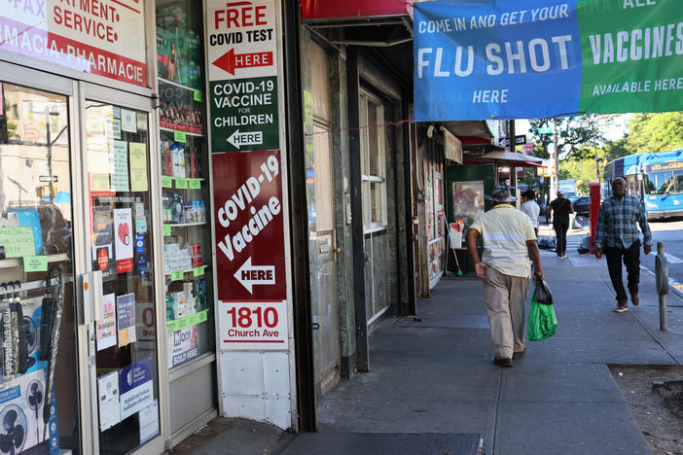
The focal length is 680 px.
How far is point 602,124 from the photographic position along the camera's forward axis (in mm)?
53094

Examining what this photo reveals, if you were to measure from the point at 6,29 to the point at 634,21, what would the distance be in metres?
3.82

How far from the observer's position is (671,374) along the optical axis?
21.4 feet

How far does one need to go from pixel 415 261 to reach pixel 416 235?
2.32 ft

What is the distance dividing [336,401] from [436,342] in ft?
8.12

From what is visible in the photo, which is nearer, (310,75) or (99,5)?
(99,5)

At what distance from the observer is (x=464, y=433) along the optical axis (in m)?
4.98

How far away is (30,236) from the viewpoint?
11.0ft

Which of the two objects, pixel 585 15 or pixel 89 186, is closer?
pixel 89 186

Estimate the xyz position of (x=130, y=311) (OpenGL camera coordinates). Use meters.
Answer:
(-1.29, -0.52, -4.19)

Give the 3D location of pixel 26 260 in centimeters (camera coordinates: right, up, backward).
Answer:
(-153, -16, -333)

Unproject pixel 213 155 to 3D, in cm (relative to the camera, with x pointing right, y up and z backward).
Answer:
(-94, 54, -505)

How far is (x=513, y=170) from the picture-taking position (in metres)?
22.9

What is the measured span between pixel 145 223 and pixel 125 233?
9.7 inches

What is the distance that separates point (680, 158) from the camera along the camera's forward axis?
106 ft

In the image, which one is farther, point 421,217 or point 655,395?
point 421,217

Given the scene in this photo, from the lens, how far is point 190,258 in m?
4.98

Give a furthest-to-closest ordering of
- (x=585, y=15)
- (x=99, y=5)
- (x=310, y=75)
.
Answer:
1. (x=310, y=75)
2. (x=585, y=15)
3. (x=99, y=5)

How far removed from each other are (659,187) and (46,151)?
110 feet

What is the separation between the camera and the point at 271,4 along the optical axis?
4922 mm

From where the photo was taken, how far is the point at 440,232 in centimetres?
1416

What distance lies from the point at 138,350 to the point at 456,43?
3032 mm

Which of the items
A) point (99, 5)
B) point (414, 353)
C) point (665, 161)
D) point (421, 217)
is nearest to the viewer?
point (99, 5)
